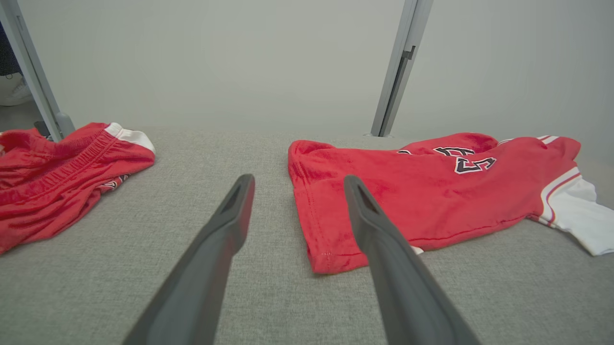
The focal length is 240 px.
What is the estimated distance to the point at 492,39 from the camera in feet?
1.977

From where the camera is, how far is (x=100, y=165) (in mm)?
263

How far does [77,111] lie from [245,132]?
671 millimetres

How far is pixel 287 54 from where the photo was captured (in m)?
0.623

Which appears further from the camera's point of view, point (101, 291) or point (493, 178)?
point (493, 178)

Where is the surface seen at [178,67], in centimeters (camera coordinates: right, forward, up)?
(-34.6, 63.5, 26.9)

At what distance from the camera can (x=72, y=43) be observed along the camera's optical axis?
586 mm

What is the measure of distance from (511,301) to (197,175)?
0.327 metres

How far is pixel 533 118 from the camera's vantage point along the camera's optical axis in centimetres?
72.2

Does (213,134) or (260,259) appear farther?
(213,134)

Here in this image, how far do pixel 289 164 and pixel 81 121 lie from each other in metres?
0.815

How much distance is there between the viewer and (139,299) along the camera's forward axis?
16.5cm

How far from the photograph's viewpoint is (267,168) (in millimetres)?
306

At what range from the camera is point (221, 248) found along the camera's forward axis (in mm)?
70

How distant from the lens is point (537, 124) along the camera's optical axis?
0.734 meters

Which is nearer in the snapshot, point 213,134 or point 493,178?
point 493,178

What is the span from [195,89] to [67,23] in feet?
1.123

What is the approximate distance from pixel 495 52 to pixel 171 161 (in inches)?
32.21

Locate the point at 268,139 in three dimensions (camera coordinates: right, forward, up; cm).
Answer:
(-6.1, 38.5, 4.4)

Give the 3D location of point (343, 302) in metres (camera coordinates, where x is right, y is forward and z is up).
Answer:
(0.028, 0.174, -0.101)

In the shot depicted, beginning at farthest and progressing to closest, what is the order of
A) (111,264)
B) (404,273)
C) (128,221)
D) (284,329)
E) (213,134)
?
(213,134) → (128,221) → (111,264) → (284,329) → (404,273)

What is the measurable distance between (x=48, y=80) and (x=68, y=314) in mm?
830

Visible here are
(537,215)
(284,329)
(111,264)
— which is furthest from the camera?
(537,215)
